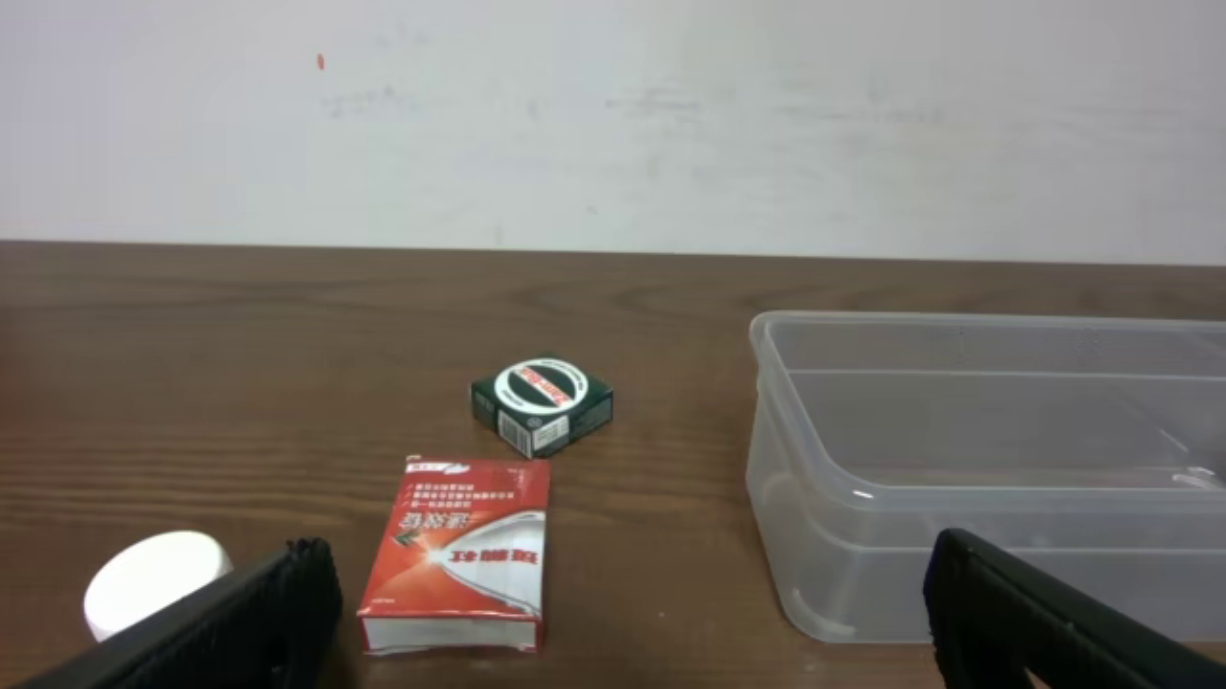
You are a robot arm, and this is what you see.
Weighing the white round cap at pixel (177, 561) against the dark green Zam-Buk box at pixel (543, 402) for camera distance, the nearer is the white round cap.
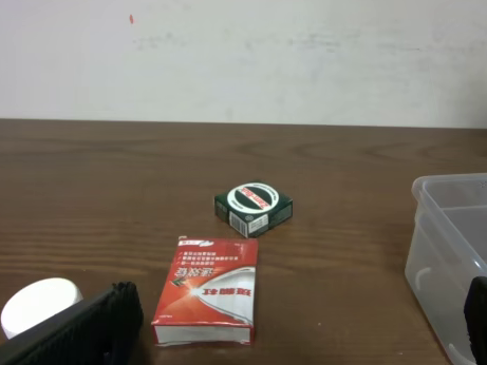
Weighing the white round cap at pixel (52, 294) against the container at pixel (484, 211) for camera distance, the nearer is the white round cap.
